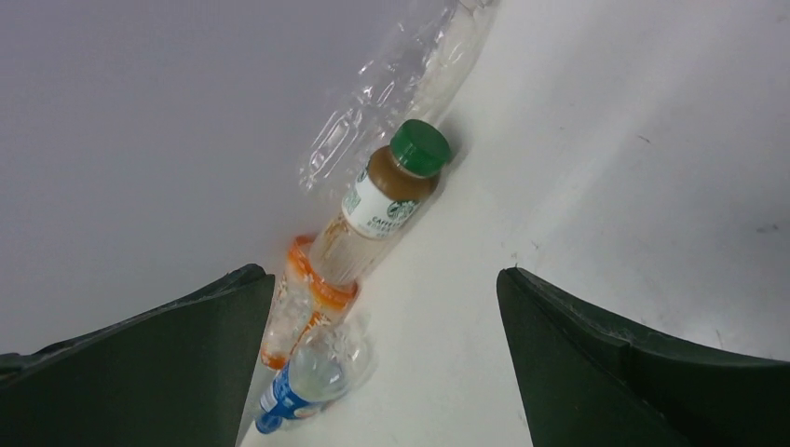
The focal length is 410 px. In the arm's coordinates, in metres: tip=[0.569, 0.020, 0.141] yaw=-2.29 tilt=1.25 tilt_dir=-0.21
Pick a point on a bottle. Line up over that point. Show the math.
Bottle: pixel (393, 185)
Spot straight below the gripper: (570, 270)
Gap right in the image ≈ -0.107 m
Gap up in the image ≈ 0.060 m
Image right, in the arm's axes = (cos(yaw), sin(yaw)) = (cos(-2.29), sin(-2.29)) = (-0.659, -0.752)
Image up, in the arm's axes = (-sin(yaw), cos(yaw)) = (0.752, -0.659)
Move = gap right * image right + gap up * image up = -0.107 * (-0.659, -0.752) + 0.060 * (0.752, -0.659) = (0.116, 0.041) m
Target = tip + move = (0.569, 0.020) + (0.116, 0.041) = (0.685, 0.061) m
Distance to move = sqrt(0.116^2 + 0.041^2) = 0.123 m
Lined up before moving (within 0.02 m)? 0.123 >= 0.02, so no
